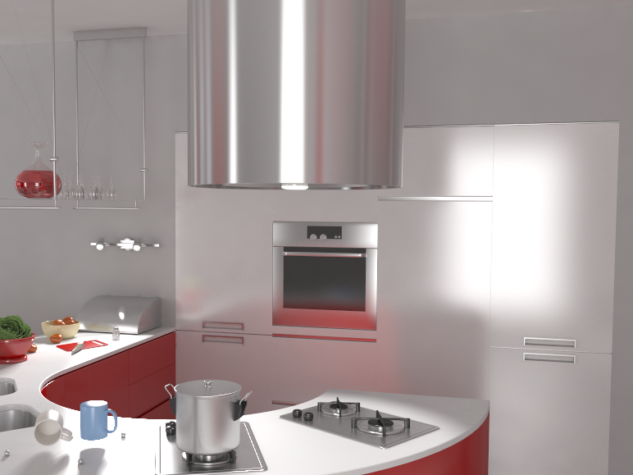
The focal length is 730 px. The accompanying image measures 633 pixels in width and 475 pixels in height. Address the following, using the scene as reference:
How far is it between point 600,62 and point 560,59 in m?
0.19

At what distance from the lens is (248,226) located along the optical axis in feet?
13.7

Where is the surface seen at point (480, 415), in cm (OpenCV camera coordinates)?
(56, 61, 252)

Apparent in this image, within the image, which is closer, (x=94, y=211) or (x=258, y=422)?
(x=258, y=422)

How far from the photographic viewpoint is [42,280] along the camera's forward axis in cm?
448

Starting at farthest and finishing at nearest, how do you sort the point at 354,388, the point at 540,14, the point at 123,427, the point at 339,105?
the point at 354,388 > the point at 540,14 > the point at 123,427 > the point at 339,105

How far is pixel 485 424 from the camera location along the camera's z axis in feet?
8.39

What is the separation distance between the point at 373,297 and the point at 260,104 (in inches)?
90.0

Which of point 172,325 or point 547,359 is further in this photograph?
point 172,325

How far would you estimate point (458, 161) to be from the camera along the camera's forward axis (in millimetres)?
3898

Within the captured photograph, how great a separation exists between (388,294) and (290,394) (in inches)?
31.8

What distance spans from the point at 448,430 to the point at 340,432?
35 cm

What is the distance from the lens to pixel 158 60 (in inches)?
167

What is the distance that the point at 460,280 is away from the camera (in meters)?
3.92

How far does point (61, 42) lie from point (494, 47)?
2539 mm

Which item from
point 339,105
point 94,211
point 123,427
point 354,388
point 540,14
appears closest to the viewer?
point 339,105

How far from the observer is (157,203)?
14.1ft

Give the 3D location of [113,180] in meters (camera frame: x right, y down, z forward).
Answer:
(-1.23, -0.34, 4.34)

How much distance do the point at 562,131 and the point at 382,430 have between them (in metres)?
2.15

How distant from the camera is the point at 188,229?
13.9 ft

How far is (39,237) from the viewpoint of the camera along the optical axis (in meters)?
4.47

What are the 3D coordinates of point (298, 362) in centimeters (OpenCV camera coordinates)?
(-10, 71, 413)
